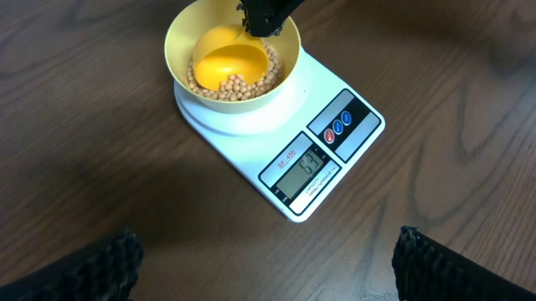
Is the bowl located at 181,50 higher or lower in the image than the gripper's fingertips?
higher
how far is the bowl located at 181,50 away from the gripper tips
228mm
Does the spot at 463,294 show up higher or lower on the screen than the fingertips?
lower
